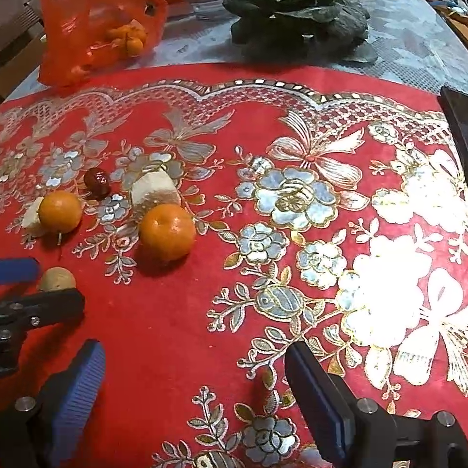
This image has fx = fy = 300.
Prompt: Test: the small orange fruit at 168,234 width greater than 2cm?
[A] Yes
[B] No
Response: [A] Yes

